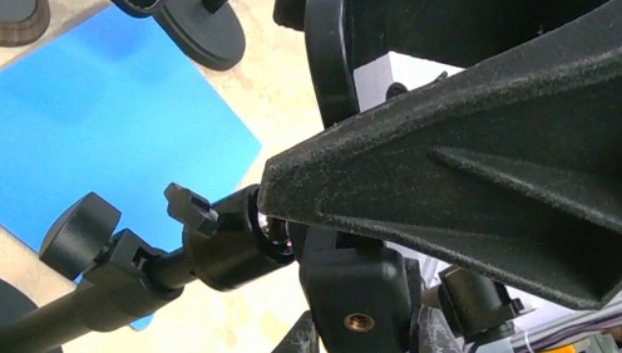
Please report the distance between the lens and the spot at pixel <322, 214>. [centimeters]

It's roughly 11.3 centimeters from the lens.

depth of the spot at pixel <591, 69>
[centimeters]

That's 8.1 centimeters.

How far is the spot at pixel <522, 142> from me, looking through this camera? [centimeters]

Somewhere near 10.0 centimeters.

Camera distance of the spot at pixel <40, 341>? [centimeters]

Its depth is about 20.3 centimeters.

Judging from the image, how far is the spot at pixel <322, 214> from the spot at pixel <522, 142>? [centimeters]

~4.3 centimeters

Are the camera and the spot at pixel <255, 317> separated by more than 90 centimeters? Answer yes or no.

No

